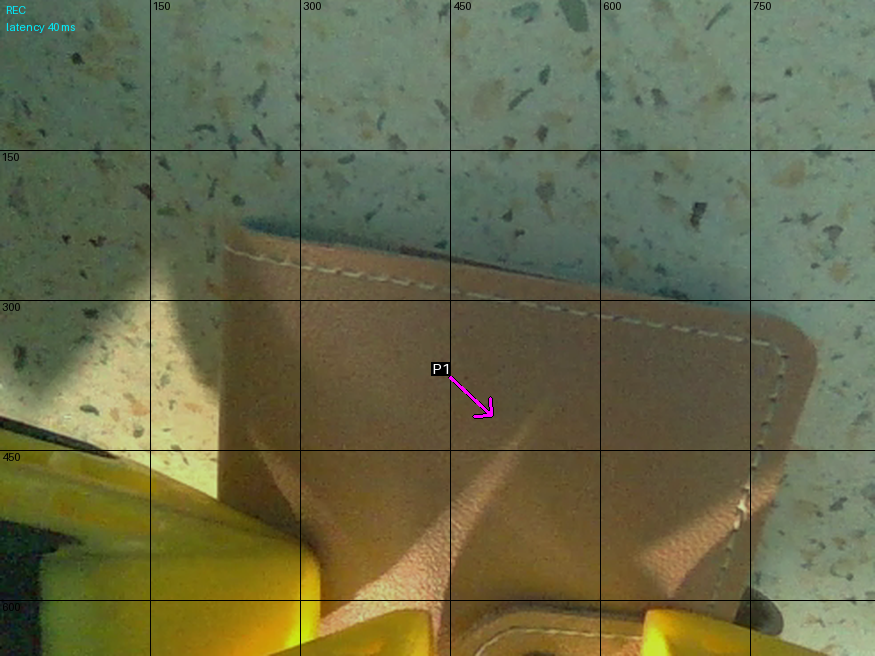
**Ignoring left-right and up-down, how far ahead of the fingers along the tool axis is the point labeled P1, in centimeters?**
0.7 cm.

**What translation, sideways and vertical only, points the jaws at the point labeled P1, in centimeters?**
Left 0.6 cm / up 3.1 cm.

